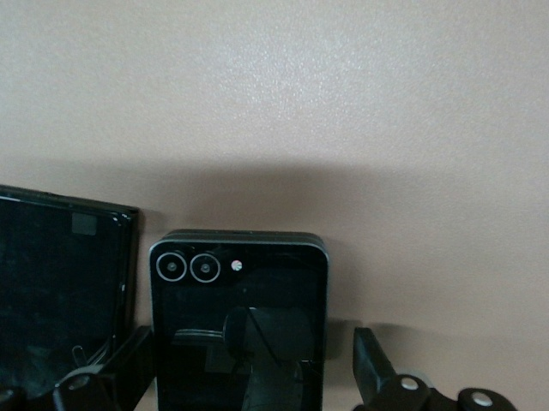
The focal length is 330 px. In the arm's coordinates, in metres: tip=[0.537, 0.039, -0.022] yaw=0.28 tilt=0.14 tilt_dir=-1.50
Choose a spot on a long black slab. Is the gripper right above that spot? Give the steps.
Long black slab: pixel (60, 291)
Going straight down, the gripper lands at: (256, 334)
Error right in the picture ≈ -0.079 m
Error up in the picture ≈ 0.035 m
Picture right, in the arm's axes = (cos(yaw), sin(yaw)) = (cos(0.28), sin(0.28)) = (0.961, 0.276)
Picture up, in the arm's axes = (-sin(yaw), cos(yaw)) = (-0.276, 0.961)
Move = error right × picture right + error up × picture up = -0.079 × (0.961, 0.276) + 0.035 × (-0.276, 0.961) = (-0.086, 0.012) m
New position = tip + move = (0.537, 0.039) + (-0.086, 0.012) = (0.451, 0.051) m
Distance to move = √((-0.086)² + 0.012²) = 0.087 m
Lined up (within 0.02 m)? 0.087 ≥ 0.02, so no
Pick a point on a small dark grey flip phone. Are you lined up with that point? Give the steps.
Small dark grey flip phone: pixel (240, 325)
Going straight down, the gripper lands at: (256, 334)
Error right in the picture ≈ -0.002 m
Error up in the picture ≈ 0.025 m
Picture right, in the arm's axes = (cos(yaw), sin(yaw)) = (cos(0.28), sin(0.28)) = (0.961, 0.276)
Picture up, in the arm's axes = (-sin(yaw), cos(yaw)) = (-0.276, 0.961)
Move = error right × picture right + error up × picture up = -0.002 × (0.961, 0.276) + 0.025 × (-0.276, 0.961) = (-0.009, 0.023) m
New position = tip + move = (0.537, 0.039) + (-0.009, 0.023) = (0.528, 0.062) m
Distance to move = √((-0.009)² + 0.023²) = 0.025 m
Lined up (within 0.02 m)? 0.025 ≥ 0.02, so no
